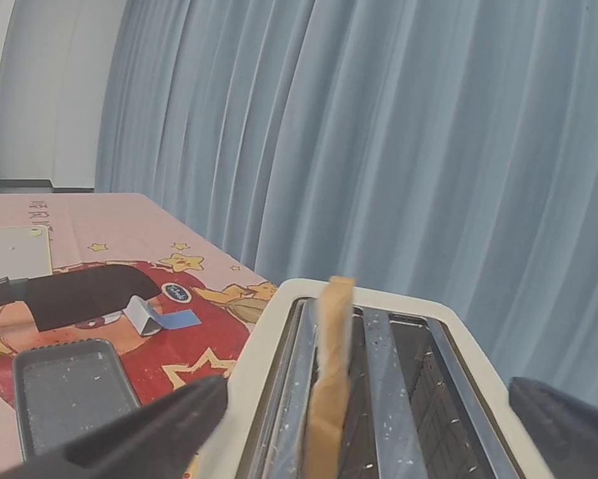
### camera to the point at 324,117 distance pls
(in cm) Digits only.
113.0

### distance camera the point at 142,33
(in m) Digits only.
2.415

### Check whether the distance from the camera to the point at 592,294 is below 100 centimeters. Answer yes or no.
yes

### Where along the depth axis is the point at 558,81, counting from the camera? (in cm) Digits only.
59.4

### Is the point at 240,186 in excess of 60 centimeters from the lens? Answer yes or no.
yes

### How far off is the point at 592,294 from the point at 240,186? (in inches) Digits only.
52.6

